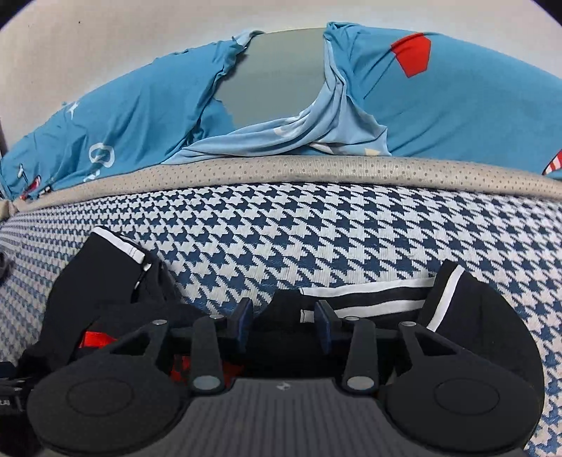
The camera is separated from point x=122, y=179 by 13.3 in.
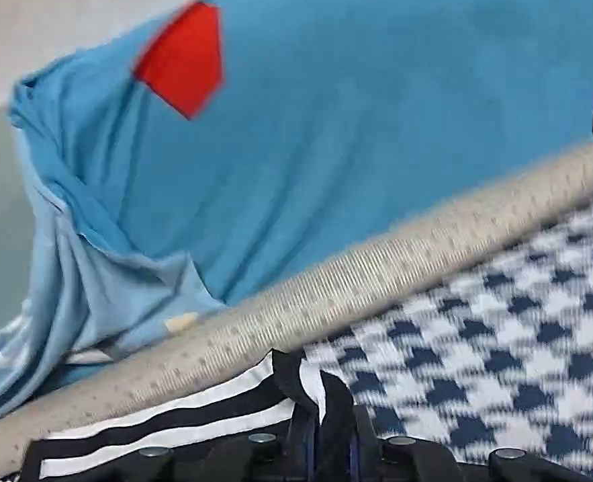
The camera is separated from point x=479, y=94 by 10.2 in.
